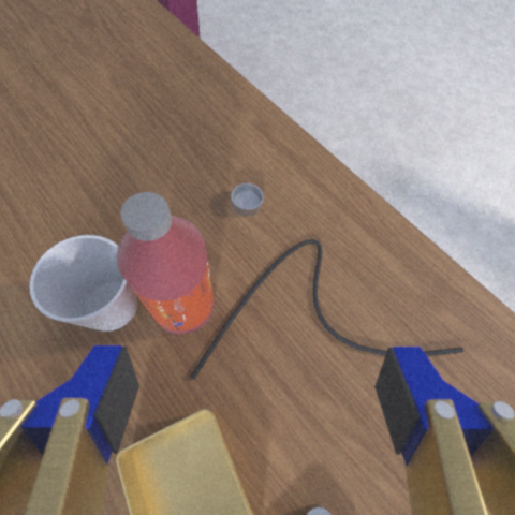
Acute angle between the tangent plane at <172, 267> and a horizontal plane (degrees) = 60
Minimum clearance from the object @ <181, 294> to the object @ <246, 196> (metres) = 0.103
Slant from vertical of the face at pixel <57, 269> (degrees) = 9
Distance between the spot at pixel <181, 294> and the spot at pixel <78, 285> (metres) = 0.160
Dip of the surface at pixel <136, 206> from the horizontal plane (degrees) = 0
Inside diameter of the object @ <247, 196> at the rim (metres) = 0.039
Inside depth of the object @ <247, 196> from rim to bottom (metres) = 0.014
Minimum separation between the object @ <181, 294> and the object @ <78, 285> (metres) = 0.004
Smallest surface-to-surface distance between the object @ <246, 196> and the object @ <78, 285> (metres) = 0.156
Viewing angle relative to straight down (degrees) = 26
